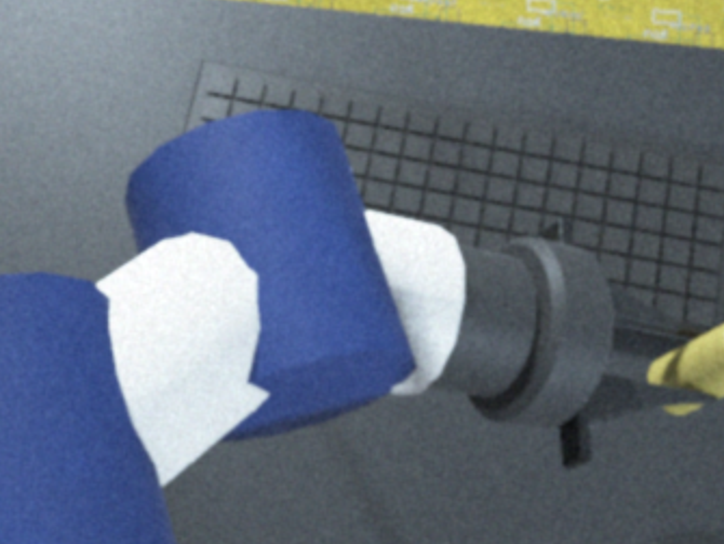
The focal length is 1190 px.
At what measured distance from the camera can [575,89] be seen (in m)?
0.823

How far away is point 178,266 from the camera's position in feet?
1.397

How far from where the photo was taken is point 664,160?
2.585 feet

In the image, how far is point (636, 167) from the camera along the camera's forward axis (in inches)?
30.89

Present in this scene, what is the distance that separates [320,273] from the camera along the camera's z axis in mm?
437

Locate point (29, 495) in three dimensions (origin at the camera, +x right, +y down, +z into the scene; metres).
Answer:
(-0.097, 0.065, 0.338)

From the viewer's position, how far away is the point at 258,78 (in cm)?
79.1

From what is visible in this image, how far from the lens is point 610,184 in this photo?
77.9 centimetres

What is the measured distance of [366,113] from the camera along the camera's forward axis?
784 mm

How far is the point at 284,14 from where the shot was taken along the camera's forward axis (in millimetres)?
828
